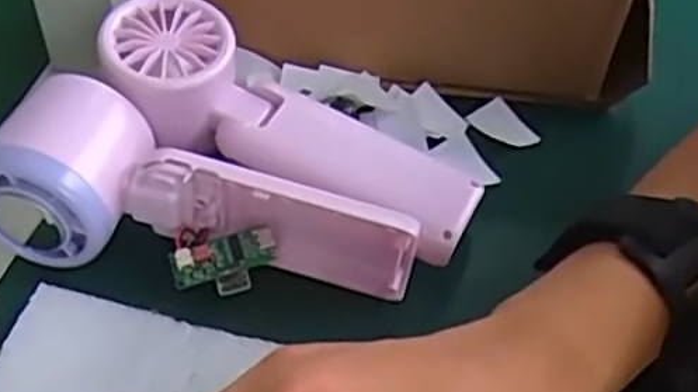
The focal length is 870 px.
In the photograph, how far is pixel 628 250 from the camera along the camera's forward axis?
10.60 inches

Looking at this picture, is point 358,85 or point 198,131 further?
point 358,85

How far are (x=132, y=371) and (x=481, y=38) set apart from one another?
8.14 inches

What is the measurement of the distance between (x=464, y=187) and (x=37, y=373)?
0.570 feet

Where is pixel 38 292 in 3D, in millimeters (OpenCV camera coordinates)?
(-114, 36, 315)

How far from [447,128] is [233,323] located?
137 mm

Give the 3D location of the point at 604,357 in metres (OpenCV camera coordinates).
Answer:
(0.072, 0.045, 0.245)

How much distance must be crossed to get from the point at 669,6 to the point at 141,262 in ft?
1.648

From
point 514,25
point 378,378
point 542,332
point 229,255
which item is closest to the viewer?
point 378,378

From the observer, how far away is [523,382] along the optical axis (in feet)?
0.777

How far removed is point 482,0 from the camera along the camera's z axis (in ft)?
1.217

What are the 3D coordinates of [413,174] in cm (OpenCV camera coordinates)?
(2.6, -0.8, 34.8)

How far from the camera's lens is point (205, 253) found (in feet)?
1.068

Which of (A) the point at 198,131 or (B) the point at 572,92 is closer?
(A) the point at 198,131

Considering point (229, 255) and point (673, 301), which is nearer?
point (673, 301)

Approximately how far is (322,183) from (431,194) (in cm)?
4.3

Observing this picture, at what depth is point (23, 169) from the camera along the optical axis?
30.1cm

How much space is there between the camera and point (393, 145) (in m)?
0.354

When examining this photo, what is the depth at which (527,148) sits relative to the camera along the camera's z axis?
1.287ft

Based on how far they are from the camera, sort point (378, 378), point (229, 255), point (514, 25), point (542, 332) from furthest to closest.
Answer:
1. point (514, 25)
2. point (229, 255)
3. point (542, 332)
4. point (378, 378)

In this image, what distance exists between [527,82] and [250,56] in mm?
129

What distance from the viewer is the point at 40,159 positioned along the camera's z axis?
301 millimetres

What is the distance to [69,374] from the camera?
294 mm
